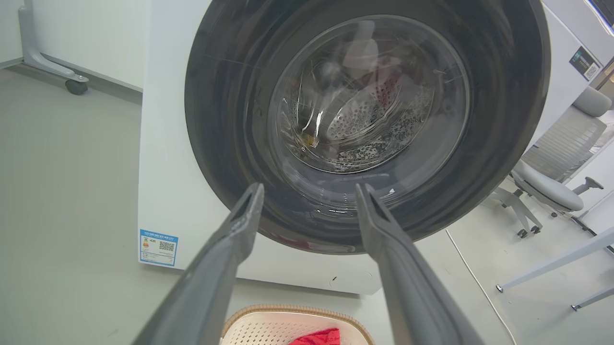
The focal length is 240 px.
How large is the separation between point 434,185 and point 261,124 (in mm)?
315

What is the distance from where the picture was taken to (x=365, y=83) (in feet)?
1.190

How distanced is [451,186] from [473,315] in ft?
2.596

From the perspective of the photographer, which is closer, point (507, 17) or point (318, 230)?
point (507, 17)

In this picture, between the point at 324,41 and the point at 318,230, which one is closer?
the point at 324,41

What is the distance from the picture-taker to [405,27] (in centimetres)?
29.7

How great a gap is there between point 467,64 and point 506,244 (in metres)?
1.704

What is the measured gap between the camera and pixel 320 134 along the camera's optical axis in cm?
41.1

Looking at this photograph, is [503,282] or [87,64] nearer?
[87,64]

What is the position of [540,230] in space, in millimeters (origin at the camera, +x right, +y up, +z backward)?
(2051, -413, -1978)

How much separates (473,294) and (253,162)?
112.6 cm

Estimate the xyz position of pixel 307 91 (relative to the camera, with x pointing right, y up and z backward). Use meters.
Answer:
(-0.001, 0.143, -0.363)

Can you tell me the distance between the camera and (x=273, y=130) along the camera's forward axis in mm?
351

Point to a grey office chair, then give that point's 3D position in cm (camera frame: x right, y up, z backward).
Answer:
[552, 187], at (160.9, -2.7, -147.2)

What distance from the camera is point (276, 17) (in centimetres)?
25.2

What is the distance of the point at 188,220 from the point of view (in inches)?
16.59

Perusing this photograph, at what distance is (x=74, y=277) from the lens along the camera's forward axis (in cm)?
42.6

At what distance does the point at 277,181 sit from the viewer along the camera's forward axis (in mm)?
399
